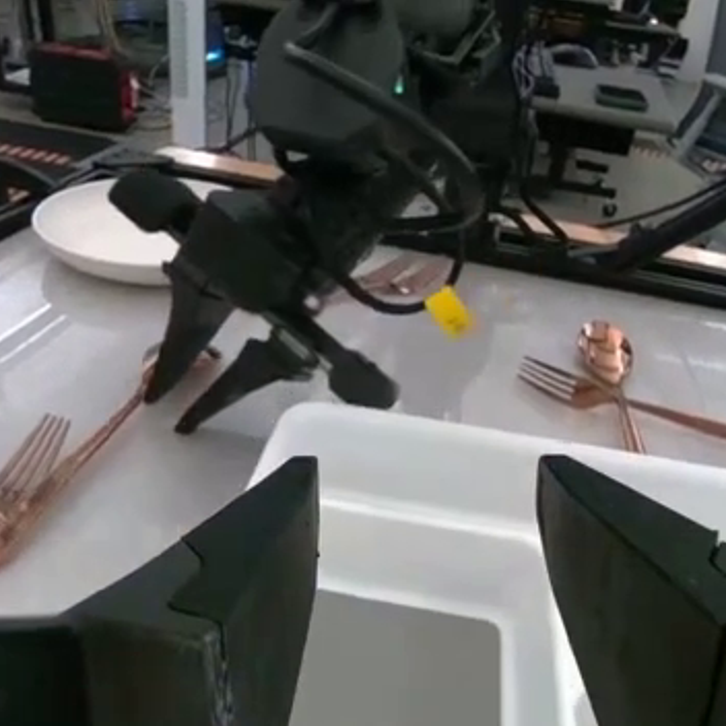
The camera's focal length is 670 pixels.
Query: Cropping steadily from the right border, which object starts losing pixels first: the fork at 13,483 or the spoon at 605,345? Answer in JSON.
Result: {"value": "the spoon"}
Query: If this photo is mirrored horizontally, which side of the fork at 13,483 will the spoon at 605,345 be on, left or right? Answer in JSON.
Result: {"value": "left"}
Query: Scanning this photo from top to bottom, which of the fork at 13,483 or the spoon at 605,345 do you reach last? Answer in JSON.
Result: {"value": "the fork"}
